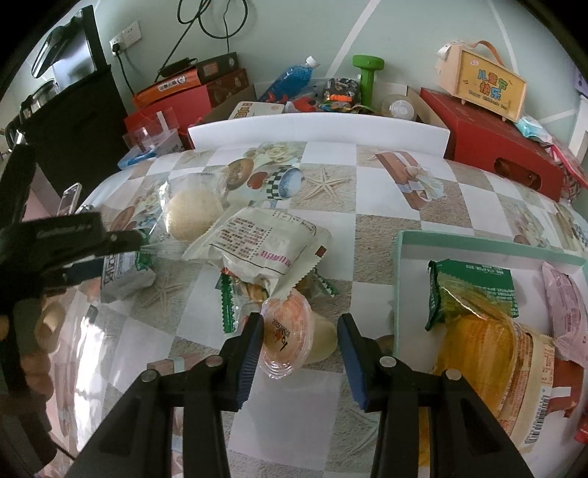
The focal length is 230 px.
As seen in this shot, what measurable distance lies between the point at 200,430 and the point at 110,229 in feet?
1.015

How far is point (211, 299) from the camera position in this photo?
0.163 m

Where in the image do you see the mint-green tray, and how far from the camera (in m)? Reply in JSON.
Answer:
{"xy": [478, 245], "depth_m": 0.137}

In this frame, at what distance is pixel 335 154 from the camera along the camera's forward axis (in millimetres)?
239

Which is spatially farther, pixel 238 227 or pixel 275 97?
pixel 275 97

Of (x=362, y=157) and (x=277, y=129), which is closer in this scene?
(x=362, y=157)

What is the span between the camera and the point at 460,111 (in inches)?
10.73

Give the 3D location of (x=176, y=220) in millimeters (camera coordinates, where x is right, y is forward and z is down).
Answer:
(-102, 169, -33)

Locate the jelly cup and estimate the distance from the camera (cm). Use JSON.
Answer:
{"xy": [287, 338], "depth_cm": 11.1}

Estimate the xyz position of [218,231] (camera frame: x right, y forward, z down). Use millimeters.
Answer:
(-53, 144, -19)

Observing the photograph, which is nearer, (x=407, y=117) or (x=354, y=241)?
(x=354, y=241)

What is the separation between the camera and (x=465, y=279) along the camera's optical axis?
0.121 m

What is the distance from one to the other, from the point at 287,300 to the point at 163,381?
75 mm

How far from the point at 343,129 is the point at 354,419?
12.39 inches

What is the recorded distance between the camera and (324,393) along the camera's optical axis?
119 mm

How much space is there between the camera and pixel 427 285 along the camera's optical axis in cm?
14.7

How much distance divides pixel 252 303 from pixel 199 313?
0.046 metres

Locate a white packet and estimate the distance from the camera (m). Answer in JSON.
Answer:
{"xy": [265, 246], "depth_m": 0.133}

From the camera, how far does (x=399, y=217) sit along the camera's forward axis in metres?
0.187

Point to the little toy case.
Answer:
(481,85)

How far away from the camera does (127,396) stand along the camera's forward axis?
0.163 feet

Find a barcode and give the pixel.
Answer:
(540,419)
